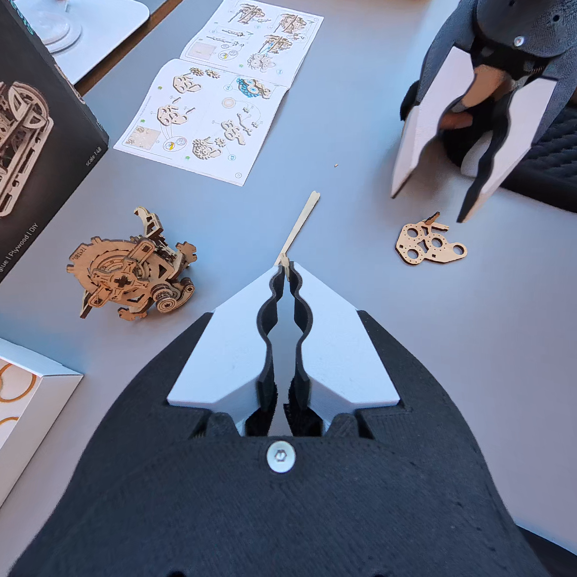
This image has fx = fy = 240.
Which of point (230, 163) and point (90, 321) is at the greater distance from the camera?
Point (230, 163)
Find which of point (474, 159) and point (13, 208) lies farther from the camera.
Point (474, 159)
Measure the straight-line distance from point (90, 321) to point (538, 442). [inches]
Approximately 13.6 inches
I'm wondering how far point (474, 159) is from point (13, 208). [inches]
Approximately 15.2 inches
Say whether point (407, 343) is located less than 20 inches from the camera that shot this.
Yes
Between point (407, 343) and point (482, 440), how far is it? [inches]
Approximately 3.2 inches
Work out how far point (538, 442) is from the camera's viewpoint. [inches]
Approximately 6.8 inches
